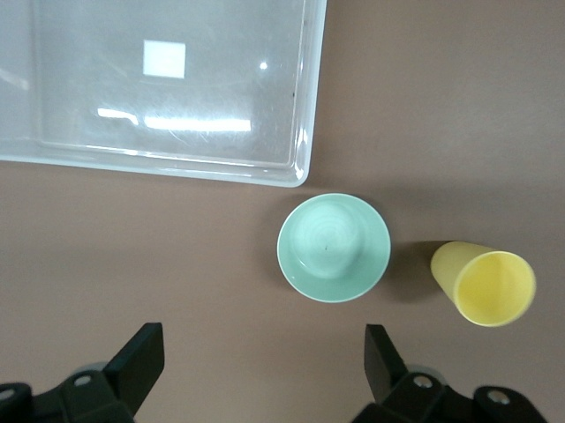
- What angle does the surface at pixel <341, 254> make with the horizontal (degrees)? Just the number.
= 1
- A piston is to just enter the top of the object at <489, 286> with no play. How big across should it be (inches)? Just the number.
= 2.7
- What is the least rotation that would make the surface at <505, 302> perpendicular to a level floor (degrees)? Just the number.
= 12
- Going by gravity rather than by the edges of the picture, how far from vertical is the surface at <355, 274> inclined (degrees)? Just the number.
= 18
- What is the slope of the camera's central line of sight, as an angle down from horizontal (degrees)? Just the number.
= 81
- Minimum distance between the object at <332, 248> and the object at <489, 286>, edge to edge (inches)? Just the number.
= 2.3
